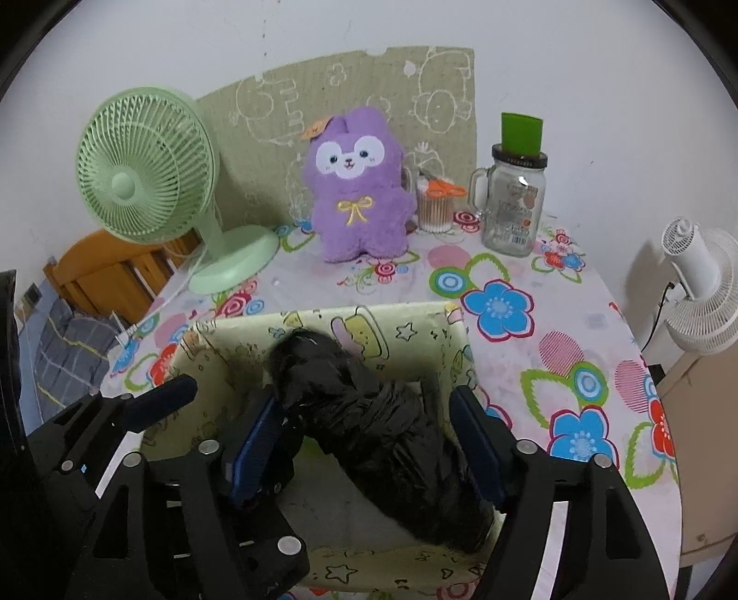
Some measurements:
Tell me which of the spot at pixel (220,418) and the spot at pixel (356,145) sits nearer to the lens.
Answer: the spot at pixel (220,418)
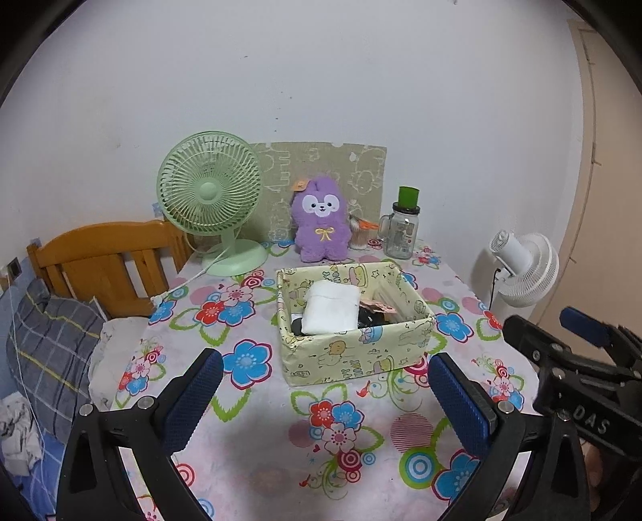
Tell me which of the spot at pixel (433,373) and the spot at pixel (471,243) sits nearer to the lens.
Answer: the spot at pixel (433,373)
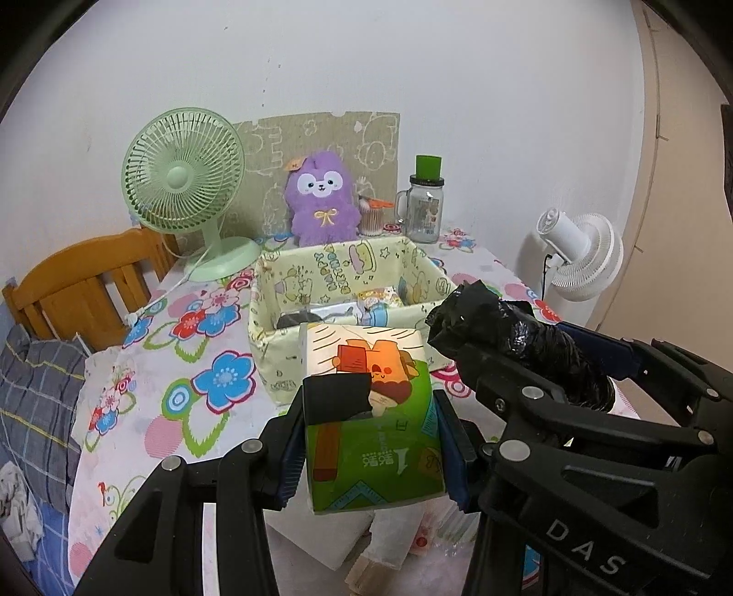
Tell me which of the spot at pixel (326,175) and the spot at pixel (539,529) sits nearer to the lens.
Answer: the spot at pixel (539,529)
